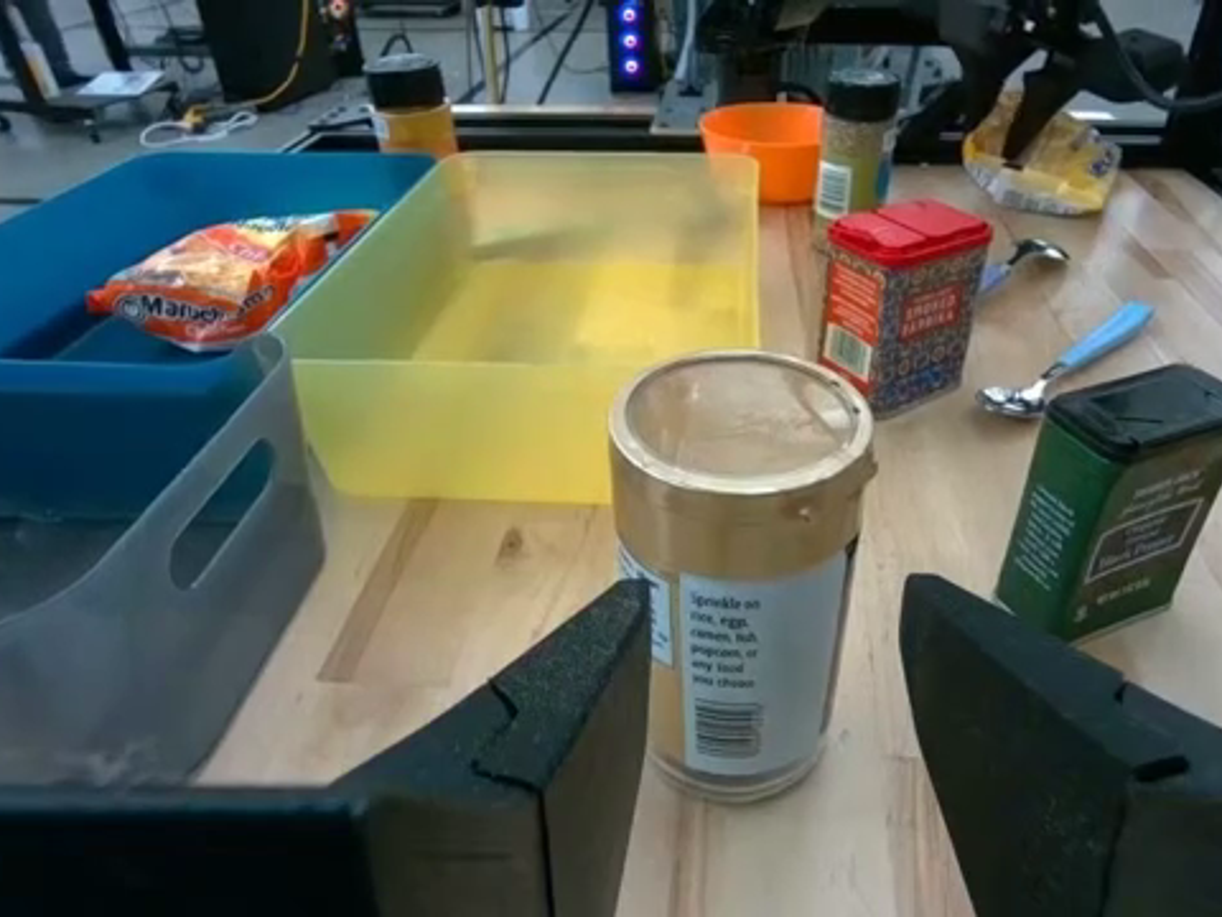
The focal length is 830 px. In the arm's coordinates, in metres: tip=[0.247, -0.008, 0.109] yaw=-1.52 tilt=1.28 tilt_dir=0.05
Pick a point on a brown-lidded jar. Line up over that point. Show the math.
Brown-lidded jar: pixel (737, 574)
Going straight down, the gripper lands: below the picture
Offset right in the picture: about -0.003 m
Offset up in the picture: about 0.050 m
Picture right, in the arm's axes = (cos(yaw), sin(yaw)) = (cos(-1.52), sin(-1.52)) = (0.051, -0.999)
Picture up, in the arm's axes = (-sin(yaw), cos(yaw)) = (0.999, 0.051)
Move = offset right * picture right + offset up * picture up = -0.003 * (0.051, -0.999) + 0.050 * (0.999, 0.051) = (0.050, 0.006) m
Goal = tip + move = (0.247, -0.008) + (0.050, 0.006) = (0.297, -0.002) m
Distance to move = sqrt(0.050^2 + 0.006^2) = 0.050 m
Lined up to begin with (within 0.02 m)? 0.050 >= 0.02, so no
